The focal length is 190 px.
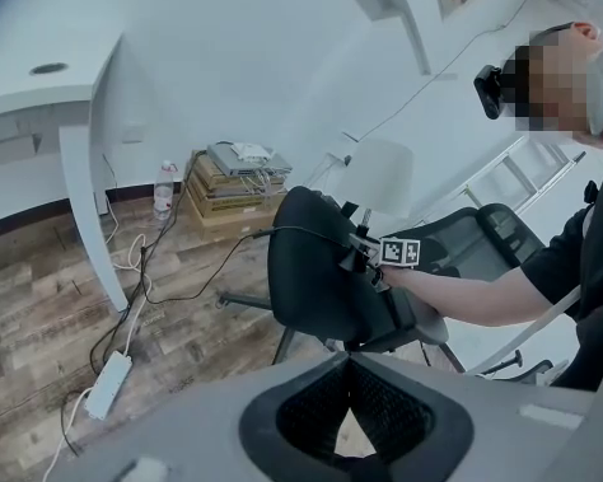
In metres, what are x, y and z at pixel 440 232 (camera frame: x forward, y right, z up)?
(0.672, 0.572, 0.049)

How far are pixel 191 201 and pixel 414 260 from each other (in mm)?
1039

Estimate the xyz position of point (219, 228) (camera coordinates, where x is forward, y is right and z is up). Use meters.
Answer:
(0.971, -0.411, 0.066)

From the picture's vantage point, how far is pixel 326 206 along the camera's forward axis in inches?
29.31

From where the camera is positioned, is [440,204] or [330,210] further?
[440,204]

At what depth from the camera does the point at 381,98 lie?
1.129m

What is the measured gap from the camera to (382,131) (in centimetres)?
134.6

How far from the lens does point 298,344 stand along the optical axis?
912 mm

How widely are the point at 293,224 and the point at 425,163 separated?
1.259 meters

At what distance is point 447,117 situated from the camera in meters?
1.039

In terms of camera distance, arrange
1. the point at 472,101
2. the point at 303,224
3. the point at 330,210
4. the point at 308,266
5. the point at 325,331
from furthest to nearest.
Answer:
the point at 472,101 → the point at 330,210 → the point at 303,224 → the point at 308,266 → the point at 325,331

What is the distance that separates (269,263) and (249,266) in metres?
0.597

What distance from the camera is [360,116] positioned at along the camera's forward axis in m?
1.214

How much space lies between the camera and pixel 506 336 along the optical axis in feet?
2.960

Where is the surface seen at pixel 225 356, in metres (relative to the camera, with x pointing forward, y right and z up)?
(0.706, -0.325, -0.456)

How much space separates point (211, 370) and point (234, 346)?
135mm

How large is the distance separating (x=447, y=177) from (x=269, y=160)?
122.6 cm

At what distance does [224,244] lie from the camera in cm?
103.8

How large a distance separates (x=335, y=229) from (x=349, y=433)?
976 millimetres

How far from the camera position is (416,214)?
52.49 inches

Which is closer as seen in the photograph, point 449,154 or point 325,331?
point 325,331

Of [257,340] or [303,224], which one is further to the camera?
[257,340]

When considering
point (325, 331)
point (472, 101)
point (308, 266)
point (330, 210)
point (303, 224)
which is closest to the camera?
point (325, 331)
